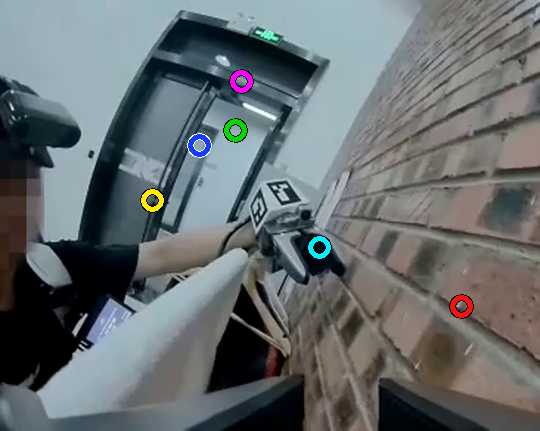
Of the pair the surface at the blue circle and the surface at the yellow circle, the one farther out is the surface at the blue circle.
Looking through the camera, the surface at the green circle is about 4.41 m away.
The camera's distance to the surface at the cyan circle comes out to 0.38 m.
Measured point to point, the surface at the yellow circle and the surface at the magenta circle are 1.56 m apart.
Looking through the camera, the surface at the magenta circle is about 2.38 m away.
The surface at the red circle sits 0.10 m from the camera.
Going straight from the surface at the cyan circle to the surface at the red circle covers 0.28 m.
